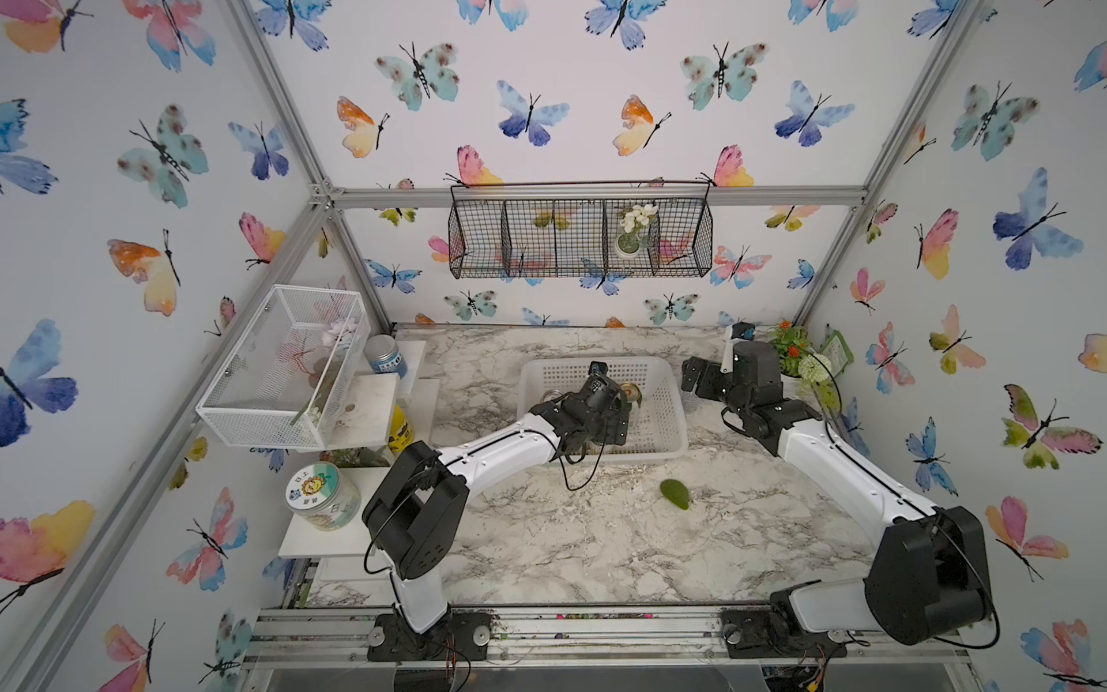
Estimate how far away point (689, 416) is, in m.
1.044
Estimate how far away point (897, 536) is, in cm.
42.4
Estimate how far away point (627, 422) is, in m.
0.814
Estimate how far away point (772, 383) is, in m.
0.651
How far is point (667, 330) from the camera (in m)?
1.227
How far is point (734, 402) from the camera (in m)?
0.705
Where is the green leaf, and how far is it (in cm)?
(677, 494), 91.1 cm
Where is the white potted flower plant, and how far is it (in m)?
(799, 364), 0.962 m
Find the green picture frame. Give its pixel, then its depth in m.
(837, 348), 1.104 m
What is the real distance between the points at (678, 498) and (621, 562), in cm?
17.4
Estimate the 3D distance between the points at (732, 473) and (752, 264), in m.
0.529
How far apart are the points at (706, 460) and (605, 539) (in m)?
0.291
